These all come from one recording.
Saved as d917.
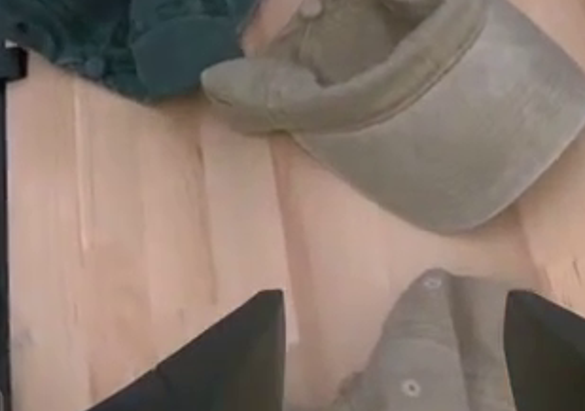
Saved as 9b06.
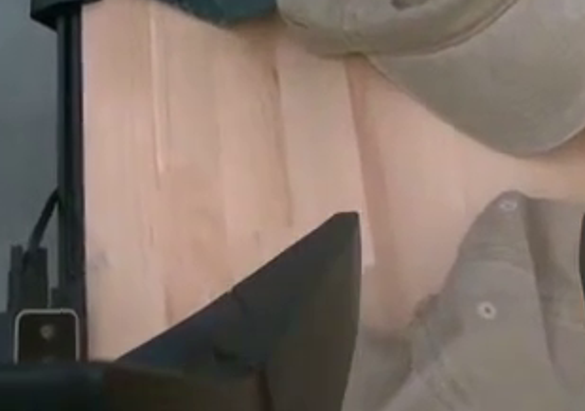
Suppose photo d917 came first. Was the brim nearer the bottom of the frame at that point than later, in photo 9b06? yes
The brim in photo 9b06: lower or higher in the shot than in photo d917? higher
